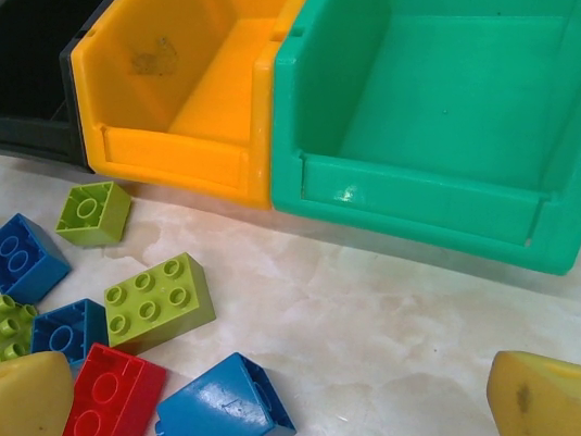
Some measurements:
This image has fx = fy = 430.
Point (87,53) is at a depth of 0.220 m.
The 3D distance between point (415,298) and the orange bin at (186,159) comes to 0.130 m.
The actual distance between point (557,385) and point (219,1) is close to 0.309 m.
